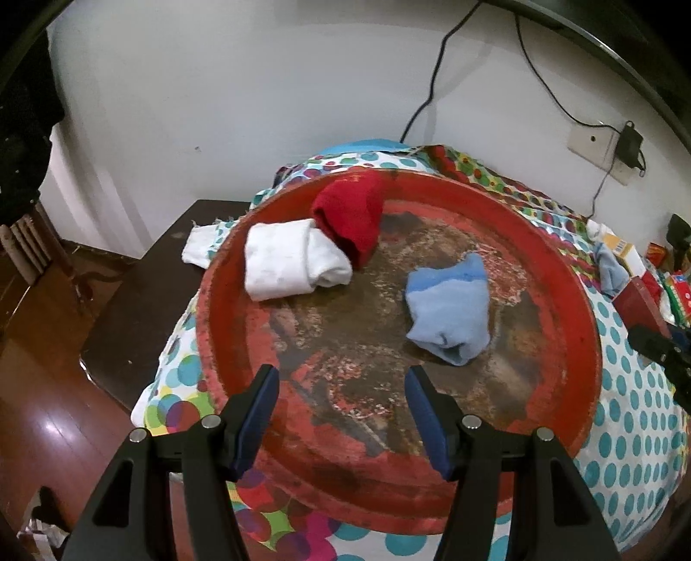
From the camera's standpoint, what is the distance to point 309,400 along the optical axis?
156mm

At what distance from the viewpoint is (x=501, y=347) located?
18.0 cm

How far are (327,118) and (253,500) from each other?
0.50 meters

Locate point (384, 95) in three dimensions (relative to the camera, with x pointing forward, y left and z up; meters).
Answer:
(0.324, -0.069, 0.317)

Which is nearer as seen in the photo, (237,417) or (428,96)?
(237,417)

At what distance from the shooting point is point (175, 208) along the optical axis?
0.65 meters

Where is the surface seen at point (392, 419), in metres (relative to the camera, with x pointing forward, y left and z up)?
(0.149, -0.032, -0.075)

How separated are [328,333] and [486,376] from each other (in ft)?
0.40

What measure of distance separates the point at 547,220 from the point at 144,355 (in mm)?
649

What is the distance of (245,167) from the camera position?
0.50m

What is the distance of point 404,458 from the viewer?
0.13m

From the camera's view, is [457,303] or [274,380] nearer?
[274,380]

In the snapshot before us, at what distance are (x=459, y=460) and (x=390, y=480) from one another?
3.40 inches

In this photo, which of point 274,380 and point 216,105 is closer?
point 274,380

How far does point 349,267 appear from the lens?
19.7cm

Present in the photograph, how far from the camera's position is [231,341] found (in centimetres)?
17.3

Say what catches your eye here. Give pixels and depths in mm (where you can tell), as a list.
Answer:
- worn round red tray [579, 327]
- white sock roll [289, 263]: 176 mm
- red sock roll [352, 215]: 203 mm
- dark side table [143, 294]: 394 mm
- dark red box [638, 302]
- light blue sock roll [451, 311]: 155 mm

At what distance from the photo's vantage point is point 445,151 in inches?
13.02
